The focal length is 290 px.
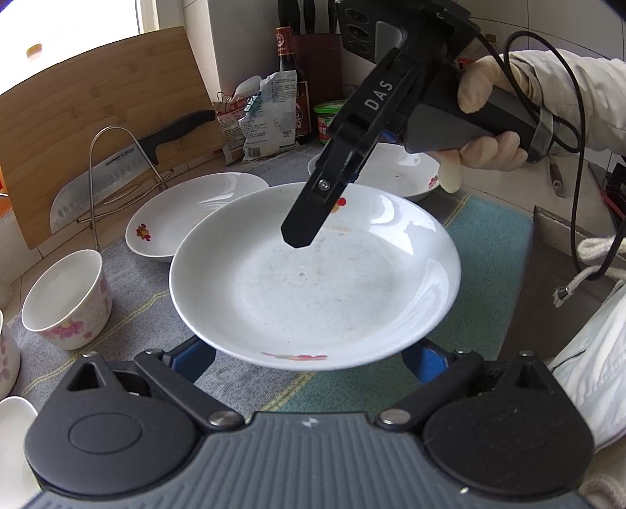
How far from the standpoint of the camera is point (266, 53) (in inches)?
19.85

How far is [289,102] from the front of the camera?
0.473 meters

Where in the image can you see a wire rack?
[114,168]

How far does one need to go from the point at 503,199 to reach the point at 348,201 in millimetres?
287

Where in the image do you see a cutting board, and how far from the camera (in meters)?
(98, 118), 0.299 meters

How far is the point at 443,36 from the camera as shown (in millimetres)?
116

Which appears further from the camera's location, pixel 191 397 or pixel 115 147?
pixel 115 147

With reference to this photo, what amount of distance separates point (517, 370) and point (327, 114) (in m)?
0.514

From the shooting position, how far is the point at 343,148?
0.379 ft

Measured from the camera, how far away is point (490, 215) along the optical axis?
31.9cm

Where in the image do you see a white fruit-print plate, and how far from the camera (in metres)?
(313, 282), 0.182 metres

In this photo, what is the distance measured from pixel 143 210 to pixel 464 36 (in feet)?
1.268

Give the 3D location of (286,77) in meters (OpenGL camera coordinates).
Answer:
(-0.042, 0.334, -0.450)

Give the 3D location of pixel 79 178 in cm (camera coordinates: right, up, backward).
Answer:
(-31.1, 11.3, -29.0)

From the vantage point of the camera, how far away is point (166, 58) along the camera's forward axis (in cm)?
34.6

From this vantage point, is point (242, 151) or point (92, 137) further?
point (242, 151)

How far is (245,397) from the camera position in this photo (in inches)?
6.96

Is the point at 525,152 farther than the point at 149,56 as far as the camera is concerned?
No

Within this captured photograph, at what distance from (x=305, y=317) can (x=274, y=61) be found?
59.7cm

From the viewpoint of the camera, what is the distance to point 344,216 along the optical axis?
8.96 inches
